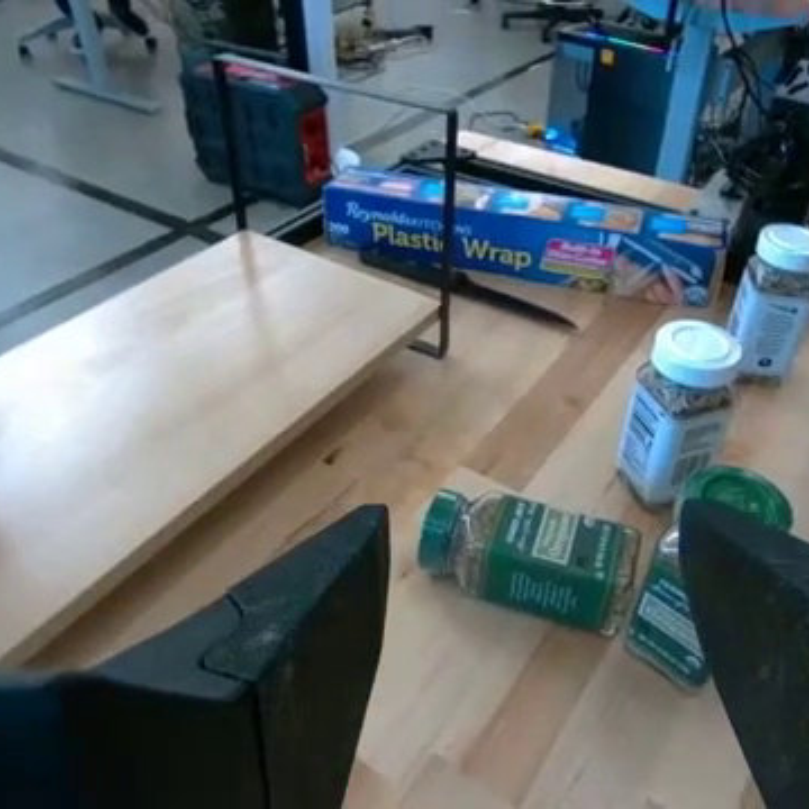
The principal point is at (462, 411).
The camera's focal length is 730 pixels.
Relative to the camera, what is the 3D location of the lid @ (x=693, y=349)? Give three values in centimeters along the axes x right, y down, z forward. (12.0, -3.2, 37.7)
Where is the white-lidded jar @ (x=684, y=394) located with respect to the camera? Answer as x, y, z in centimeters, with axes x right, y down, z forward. (11.7, -0.9, 38.2)
